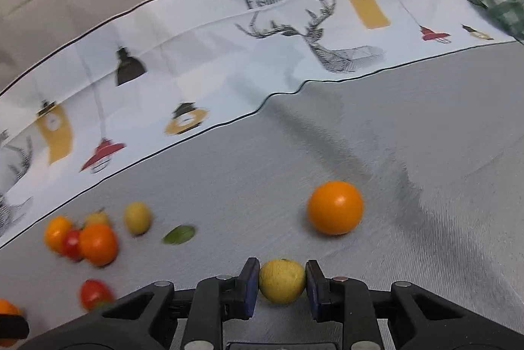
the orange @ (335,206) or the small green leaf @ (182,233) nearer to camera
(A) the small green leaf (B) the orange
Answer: (B)
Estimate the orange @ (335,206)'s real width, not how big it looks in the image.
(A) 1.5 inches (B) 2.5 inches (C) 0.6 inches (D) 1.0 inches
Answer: (A)
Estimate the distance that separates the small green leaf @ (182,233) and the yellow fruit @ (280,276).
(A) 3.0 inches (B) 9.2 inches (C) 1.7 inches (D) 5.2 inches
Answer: (D)
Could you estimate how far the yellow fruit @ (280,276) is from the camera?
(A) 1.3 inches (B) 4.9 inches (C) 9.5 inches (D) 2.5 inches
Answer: (B)
